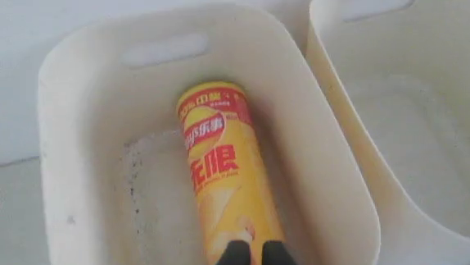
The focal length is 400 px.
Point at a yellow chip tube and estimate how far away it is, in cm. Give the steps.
Location: (218, 189)
Endpoints: (196, 203), (270, 188)
Size in the image = √((270 − 196)² + (203 − 188)²) = 76 px
Actual size ≈ 6.4 cm
Depth = focal length × actual size / size in the image = 400 × 6.4 / 76 = 33.7 cm
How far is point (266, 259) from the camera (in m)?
0.102
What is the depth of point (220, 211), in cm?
32.2
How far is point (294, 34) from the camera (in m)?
0.325
